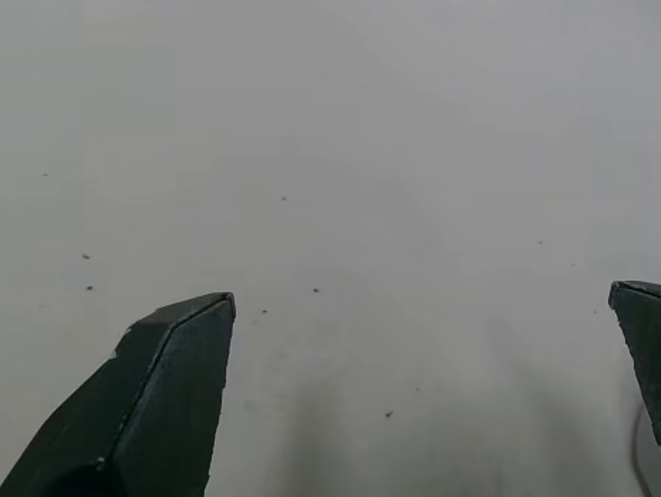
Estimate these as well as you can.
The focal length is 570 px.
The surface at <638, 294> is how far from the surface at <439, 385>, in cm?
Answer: ~9 cm
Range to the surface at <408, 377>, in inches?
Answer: ~7 in
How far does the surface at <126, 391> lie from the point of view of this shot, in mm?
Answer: ~68 mm
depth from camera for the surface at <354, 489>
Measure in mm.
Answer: ~154 mm
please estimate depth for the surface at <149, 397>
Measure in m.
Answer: ~0.07 m
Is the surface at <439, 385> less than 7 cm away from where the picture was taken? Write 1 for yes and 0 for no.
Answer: 0
